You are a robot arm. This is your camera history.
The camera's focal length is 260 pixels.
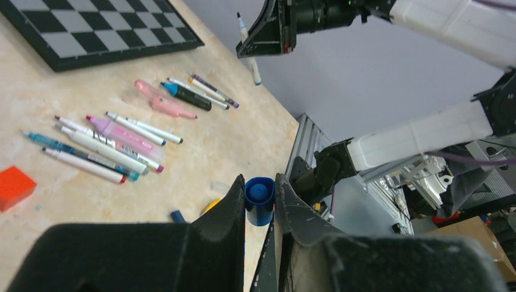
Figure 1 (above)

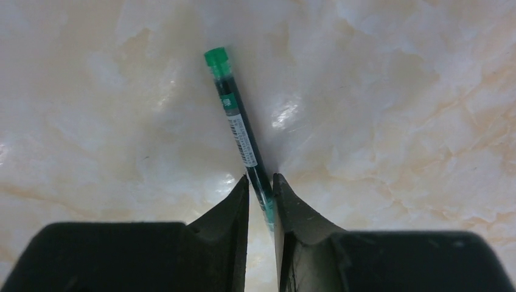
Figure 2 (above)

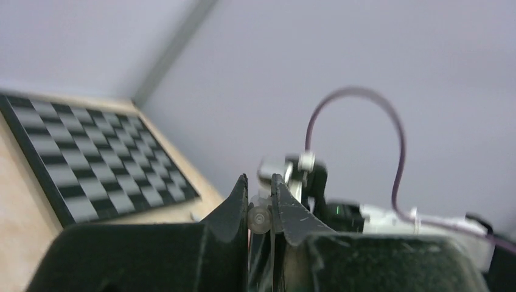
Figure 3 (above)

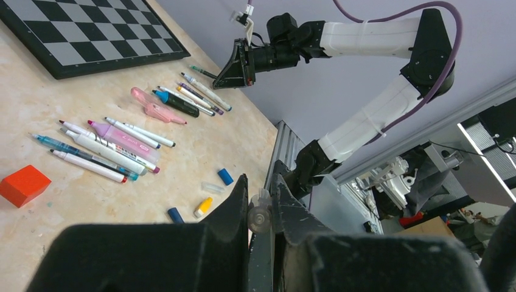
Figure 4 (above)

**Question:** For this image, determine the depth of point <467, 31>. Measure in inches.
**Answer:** 25.4

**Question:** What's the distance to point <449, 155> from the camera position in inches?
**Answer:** 37.1

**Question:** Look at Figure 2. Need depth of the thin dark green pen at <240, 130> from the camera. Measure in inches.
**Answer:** 5.1

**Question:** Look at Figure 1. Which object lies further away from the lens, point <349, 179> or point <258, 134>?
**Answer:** point <349, 179>

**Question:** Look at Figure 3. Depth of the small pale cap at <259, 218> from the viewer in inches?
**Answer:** 4.2

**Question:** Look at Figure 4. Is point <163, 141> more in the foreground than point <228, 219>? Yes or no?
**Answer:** no

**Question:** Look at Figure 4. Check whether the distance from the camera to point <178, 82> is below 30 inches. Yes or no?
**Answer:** yes

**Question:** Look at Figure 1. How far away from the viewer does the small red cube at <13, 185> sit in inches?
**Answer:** 8.8

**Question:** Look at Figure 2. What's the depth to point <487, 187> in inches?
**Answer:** 7.2

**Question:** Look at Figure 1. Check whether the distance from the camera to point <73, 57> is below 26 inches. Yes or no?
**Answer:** yes

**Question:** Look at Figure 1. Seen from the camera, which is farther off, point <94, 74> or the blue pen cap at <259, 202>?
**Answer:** point <94, 74>

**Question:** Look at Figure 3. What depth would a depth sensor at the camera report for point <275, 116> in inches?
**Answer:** 30.6

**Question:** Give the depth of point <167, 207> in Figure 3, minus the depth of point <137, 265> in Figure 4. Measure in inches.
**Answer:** 21.4

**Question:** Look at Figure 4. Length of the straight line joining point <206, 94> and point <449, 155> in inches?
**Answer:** 35.0

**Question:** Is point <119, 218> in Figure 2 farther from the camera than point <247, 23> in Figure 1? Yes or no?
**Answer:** no

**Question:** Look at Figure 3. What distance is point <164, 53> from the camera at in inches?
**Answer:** 32.5

